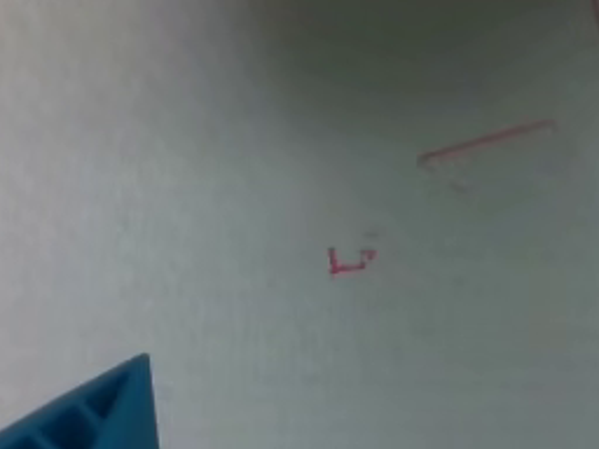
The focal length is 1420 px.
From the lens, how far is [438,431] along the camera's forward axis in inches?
14.37

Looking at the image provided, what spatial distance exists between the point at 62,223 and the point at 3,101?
0.032 metres

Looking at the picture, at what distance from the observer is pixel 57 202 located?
0.346 meters

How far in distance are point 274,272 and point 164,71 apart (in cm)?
5.6

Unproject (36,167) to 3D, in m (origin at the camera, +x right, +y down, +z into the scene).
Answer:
(-0.062, -0.013, 0.343)

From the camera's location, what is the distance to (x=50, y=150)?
0.341 meters

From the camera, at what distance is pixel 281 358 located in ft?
1.178

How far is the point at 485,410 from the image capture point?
36.2 cm

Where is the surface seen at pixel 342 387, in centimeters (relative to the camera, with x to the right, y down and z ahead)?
(1.1, 4.2, 36.1)

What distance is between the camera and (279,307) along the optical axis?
35.4 centimetres

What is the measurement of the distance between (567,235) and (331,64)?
71mm

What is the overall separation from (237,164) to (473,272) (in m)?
0.063

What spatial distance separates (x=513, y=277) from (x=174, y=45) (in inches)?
3.88

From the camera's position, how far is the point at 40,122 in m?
0.338

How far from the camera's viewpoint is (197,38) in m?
0.329

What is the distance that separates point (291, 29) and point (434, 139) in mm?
42

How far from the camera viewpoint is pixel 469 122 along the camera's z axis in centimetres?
33.2

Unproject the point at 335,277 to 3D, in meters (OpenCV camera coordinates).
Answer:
(0.009, 0.013, 0.349)
